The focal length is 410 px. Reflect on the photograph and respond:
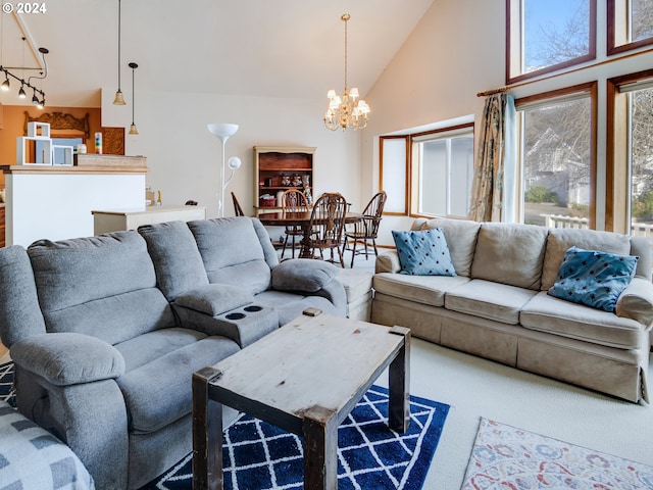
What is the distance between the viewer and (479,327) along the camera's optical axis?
284cm

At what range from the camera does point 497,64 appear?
4.77 meters

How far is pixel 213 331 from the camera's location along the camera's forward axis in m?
2.13

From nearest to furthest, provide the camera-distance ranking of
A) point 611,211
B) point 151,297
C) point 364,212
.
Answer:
point 151,297 → point 611,211 → point 364,212

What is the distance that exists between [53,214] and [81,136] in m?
4.72

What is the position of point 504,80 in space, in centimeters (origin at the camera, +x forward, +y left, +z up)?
(468, -204, 189)

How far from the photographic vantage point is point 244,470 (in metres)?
1.72

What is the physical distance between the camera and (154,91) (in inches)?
261

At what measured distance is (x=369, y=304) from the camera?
346cm

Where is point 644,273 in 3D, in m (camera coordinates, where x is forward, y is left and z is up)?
(2.78, -2.16, -0.19)

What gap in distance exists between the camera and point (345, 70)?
6.75m

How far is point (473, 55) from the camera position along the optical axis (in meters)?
5.06

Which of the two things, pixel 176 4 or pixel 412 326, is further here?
pixel 176 4

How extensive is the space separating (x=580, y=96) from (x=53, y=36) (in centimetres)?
655

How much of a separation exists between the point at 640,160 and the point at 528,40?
1916 mm

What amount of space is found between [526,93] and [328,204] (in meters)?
2.48

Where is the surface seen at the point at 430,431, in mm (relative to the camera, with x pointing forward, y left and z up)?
(2018, -512, -920)

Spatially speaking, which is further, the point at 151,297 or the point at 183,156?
the point at 183,156

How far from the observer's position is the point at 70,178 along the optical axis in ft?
12.2

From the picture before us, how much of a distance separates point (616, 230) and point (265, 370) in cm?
355

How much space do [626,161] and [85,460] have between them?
14.3 ft

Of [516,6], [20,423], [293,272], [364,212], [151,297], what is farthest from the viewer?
[364,212]

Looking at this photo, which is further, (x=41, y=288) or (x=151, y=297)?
(x=151, y=297)
